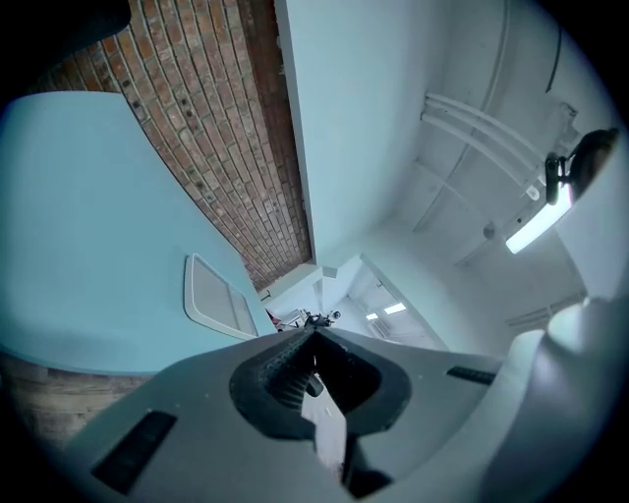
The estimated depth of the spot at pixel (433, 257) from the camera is 213.1 centimetres.
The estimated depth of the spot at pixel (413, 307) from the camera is 184.5 centimetres.
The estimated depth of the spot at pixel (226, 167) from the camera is 68.6 centimetres.
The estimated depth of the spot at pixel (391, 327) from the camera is 538.0 centimetres.
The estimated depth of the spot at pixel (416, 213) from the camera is 212.2 centimetres.
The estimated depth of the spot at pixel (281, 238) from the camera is 143.4 centimetres.
